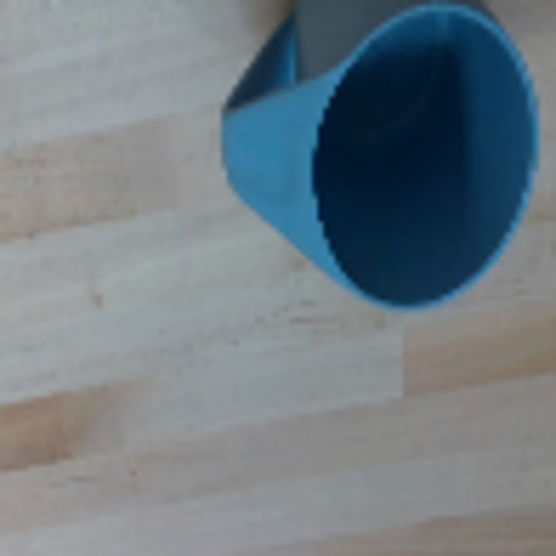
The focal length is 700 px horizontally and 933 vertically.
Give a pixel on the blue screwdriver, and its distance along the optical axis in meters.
I can't find the blue screwdriver in this picture.
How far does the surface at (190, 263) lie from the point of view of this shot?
0.359 m
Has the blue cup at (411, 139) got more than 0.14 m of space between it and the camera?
Yep
